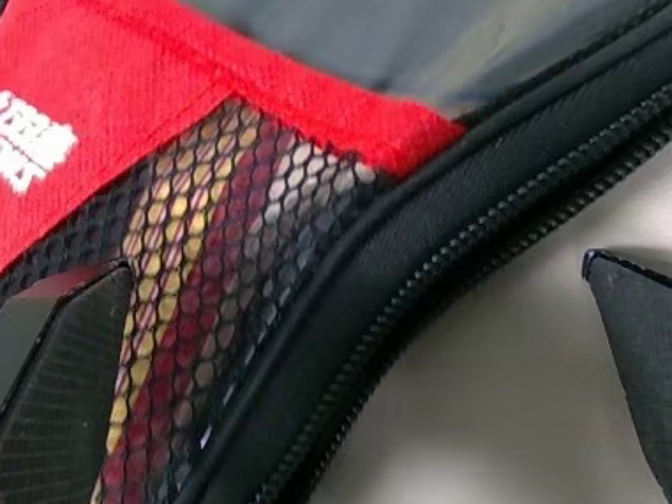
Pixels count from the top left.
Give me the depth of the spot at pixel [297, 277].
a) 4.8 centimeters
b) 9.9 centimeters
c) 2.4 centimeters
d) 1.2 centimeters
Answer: b
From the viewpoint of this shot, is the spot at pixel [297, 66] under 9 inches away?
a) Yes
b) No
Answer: a
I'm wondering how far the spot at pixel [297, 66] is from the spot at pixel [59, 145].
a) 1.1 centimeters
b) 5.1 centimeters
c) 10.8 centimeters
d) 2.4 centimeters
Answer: b
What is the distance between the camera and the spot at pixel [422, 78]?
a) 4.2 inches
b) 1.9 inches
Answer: a
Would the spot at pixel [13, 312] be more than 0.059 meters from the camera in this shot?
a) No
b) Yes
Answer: b
